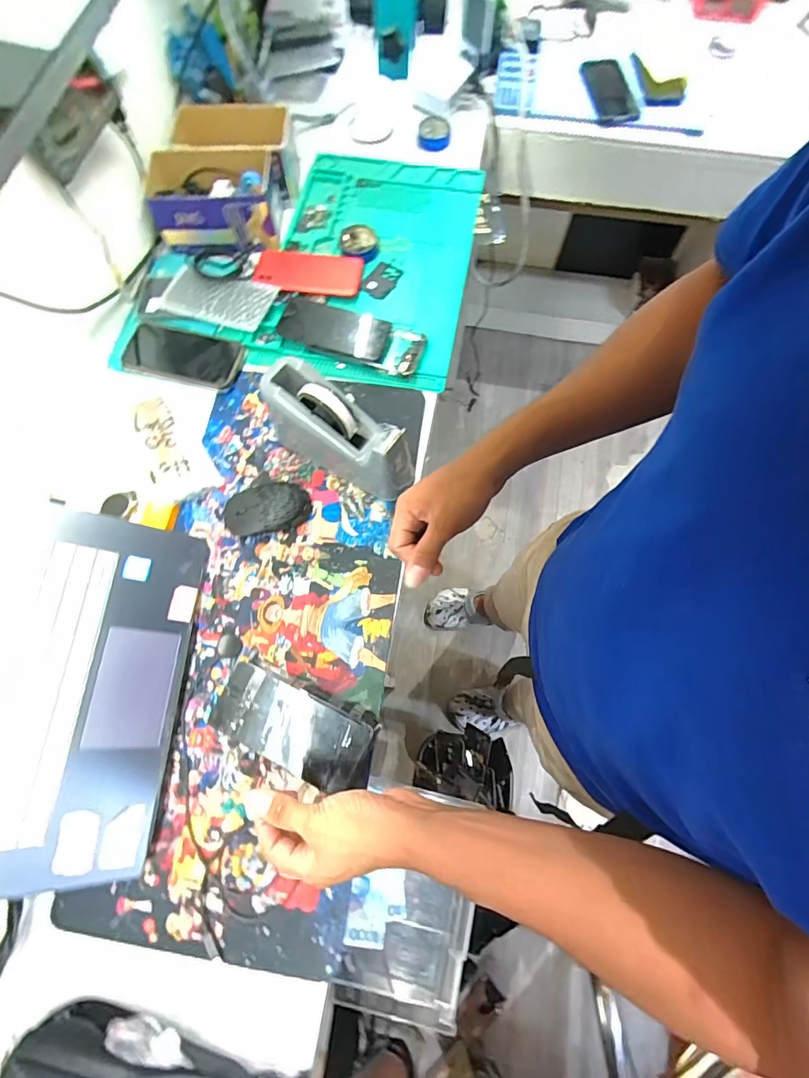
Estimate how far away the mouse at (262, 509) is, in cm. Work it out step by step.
Opposite edges: (222, 514), (311, 500)
True size parallel to the image plane ≈ 11.5 cm
Size in the image = √((311 − 222)² + (514 − 500)²) = 90 px
Focal length ≈ 470 px
Depth = focal length × true size ÷ size in the image = 470 × 11.5 ÷ 90 = 60.1 cm
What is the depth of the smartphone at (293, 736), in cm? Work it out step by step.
Opposite edges: (219, 696), (370, 772)
True size parallel to the image plane ≈ 17.2 cm
Size in the image = √((370 − 219)² + (772 − 696)²) = 169 px
Depth = focal length × true size ÷ size in the image = 470 × 17.2 ÷ 169 = 47.8 cm
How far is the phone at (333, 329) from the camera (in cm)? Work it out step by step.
Opposite edges: (281, 316), (388, 346)
True size parallel to the image plane ≈ 16.4 cm
Size in the image = √((388 − 281)² + (346 − 316)²) = 111 px
Depth = focal length × true size ÷ size in the image = 470 × 16.4 ÷ 111 = 69.4 cm
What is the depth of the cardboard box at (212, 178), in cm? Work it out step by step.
Opposite edges: (144, 178), (297, 178)
True size parallel to the image plane ≈ 24.7 cm
Size in the image = 297 − 144 = 153 px
Depth = focal length × true size ÷ size in the image = 470 × 24.7 ÷ 153 = 75.9 cm
